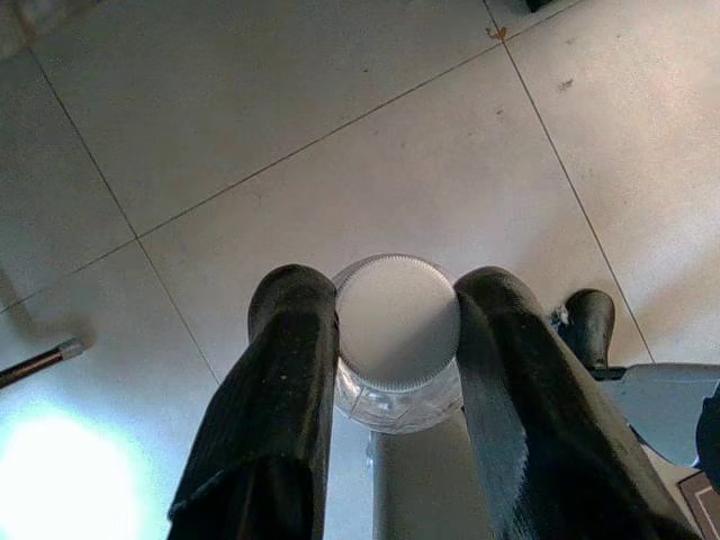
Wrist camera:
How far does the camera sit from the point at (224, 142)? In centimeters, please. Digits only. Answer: 64.2
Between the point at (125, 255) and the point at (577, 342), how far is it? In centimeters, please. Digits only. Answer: 66.0
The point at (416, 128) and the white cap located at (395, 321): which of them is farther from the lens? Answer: point at (416, 128)
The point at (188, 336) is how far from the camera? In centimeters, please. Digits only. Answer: 68.0
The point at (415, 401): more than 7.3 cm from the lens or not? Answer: yes
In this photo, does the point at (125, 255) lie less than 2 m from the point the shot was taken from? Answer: yes
